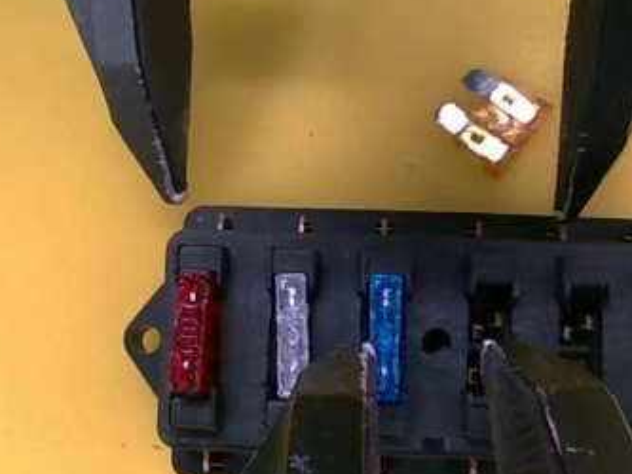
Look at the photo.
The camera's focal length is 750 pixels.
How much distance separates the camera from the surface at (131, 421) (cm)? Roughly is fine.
14 cm or so.
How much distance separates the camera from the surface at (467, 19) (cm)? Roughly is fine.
16 cm or so.
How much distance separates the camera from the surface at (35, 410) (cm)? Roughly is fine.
14 cm or so.
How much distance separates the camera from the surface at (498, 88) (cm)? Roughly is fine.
15 cm or so.
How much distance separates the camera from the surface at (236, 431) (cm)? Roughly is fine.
12 cm or so.
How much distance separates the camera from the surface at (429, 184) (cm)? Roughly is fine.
15 cm or so.
